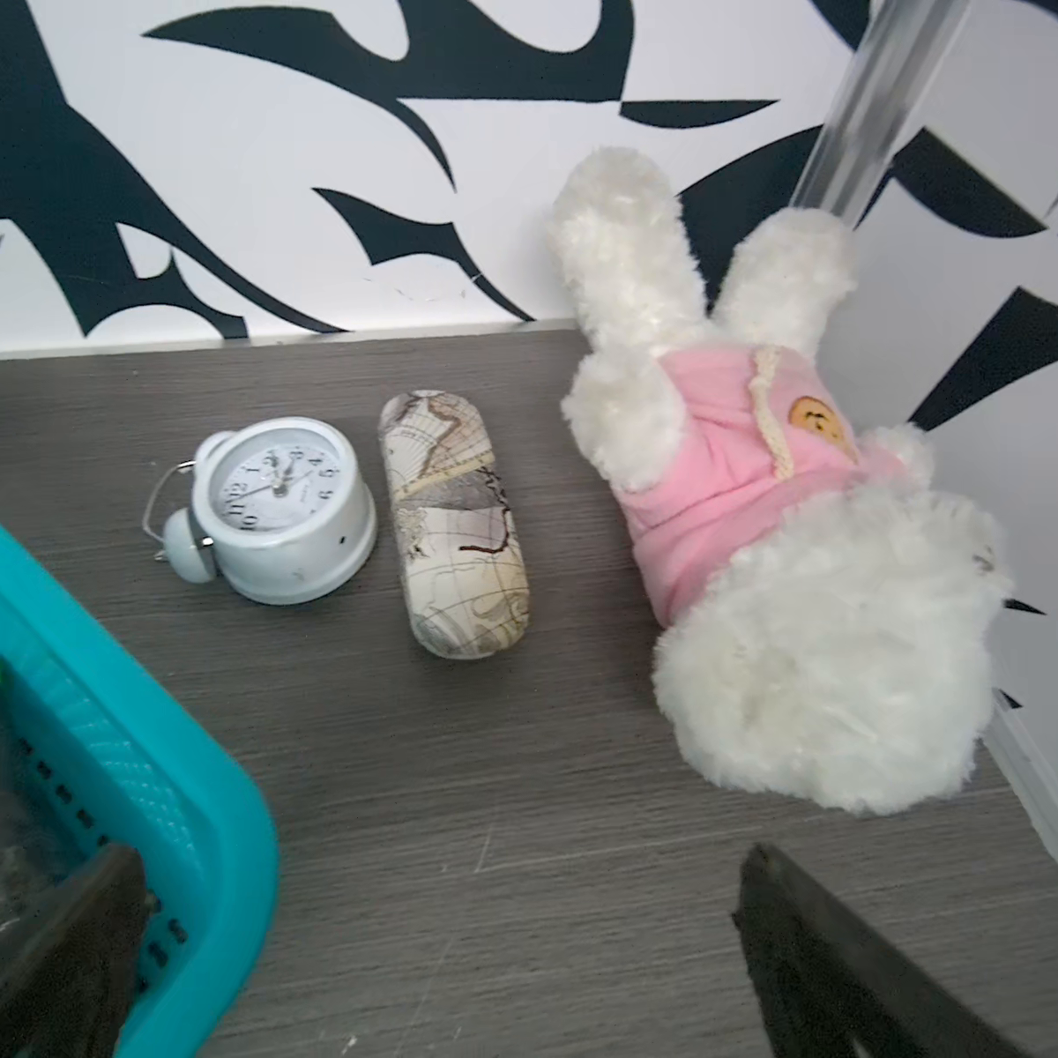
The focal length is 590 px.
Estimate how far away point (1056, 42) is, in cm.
28.6
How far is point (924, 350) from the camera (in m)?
0.364
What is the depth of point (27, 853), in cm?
21.7
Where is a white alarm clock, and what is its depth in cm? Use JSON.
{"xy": [278, 505], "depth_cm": 29.2}
